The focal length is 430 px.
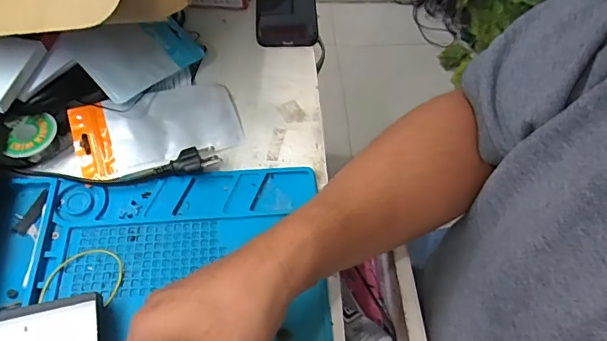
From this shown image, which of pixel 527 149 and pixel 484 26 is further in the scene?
pixel 484 26

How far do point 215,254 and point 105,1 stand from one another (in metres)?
0.23

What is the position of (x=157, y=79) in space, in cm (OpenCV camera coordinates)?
(-15.5, -9.7, 45.9)

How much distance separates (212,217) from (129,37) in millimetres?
221

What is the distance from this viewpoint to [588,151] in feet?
0.82

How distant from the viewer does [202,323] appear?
0.26 m

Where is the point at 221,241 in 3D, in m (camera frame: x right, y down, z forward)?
(-0.074, 0.064, 0.390)

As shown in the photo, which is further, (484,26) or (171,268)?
(484,26)

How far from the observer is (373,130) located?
1.40 m

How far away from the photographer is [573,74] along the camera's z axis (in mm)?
256

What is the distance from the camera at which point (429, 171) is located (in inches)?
12.95

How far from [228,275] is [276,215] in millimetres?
138

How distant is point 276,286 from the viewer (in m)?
0.27

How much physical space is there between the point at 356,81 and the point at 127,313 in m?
1.25

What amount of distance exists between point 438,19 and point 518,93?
1.38 meters

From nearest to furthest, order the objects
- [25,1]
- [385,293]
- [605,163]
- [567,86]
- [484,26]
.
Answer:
[605,163] → [567,86] → [25,1] → [385,293] → [484,26]

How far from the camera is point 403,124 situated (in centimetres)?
35.7

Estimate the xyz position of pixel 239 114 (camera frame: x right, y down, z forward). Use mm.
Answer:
(-69, -60, 466)

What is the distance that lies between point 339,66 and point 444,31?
1.308 feet

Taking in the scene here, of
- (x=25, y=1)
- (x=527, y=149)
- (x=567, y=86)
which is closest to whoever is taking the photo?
(x=567, y=86)

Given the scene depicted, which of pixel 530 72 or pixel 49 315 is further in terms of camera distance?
pixel 49 315

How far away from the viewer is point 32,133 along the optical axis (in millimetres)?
416

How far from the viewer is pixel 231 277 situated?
10.50 inches
